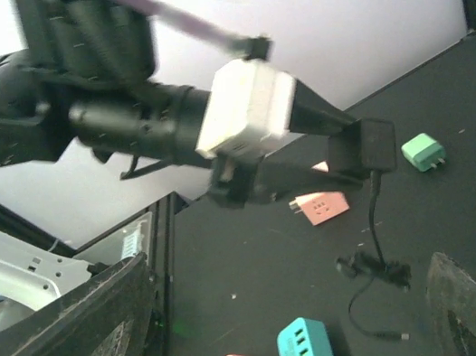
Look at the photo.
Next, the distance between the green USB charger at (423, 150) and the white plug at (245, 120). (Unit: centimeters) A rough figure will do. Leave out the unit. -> 40
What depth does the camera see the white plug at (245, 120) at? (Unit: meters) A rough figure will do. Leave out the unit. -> 0.16
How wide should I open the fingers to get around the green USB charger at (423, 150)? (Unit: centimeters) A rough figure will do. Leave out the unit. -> 5
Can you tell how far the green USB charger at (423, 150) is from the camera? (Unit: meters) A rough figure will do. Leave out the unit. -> 0.50
